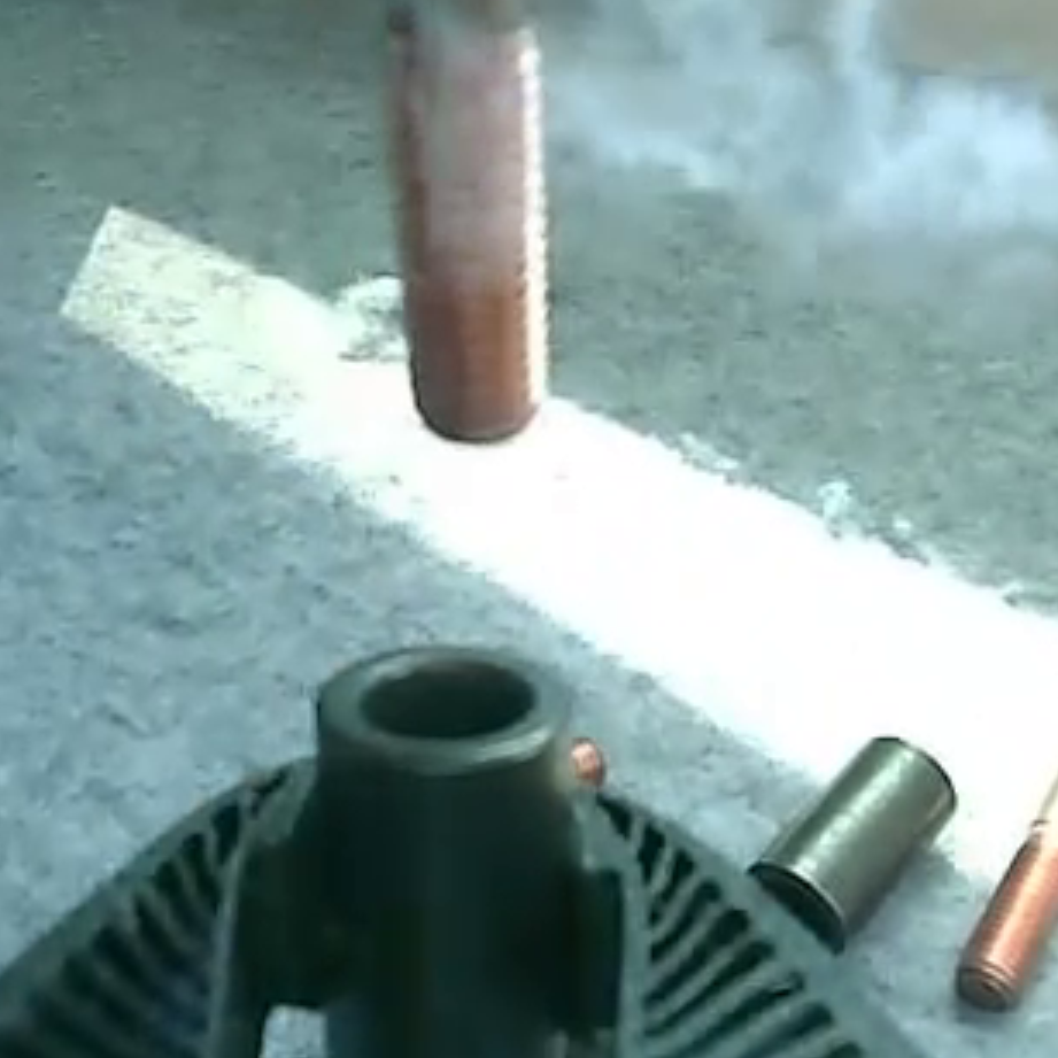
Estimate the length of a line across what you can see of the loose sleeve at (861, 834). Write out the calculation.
Real size ~ 1.5 cm
Opposite edges: (822, 800), (903, 870)
Size in pixels = sqrt((903 - 822)**2 + (870 - 800)**2) = 107 px
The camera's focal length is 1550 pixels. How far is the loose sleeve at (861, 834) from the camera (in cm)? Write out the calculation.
Depth = focal length * real size / size in pixels = 1550 * 1.5 / 107 = 21.7 cm
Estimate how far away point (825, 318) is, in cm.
36.2
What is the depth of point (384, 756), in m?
0.11
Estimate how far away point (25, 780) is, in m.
0.26
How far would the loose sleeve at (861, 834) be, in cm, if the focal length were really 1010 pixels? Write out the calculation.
Depth = focal length * real size / size in pixels = 1010 * 1.5 / 107 = 14.2 cm
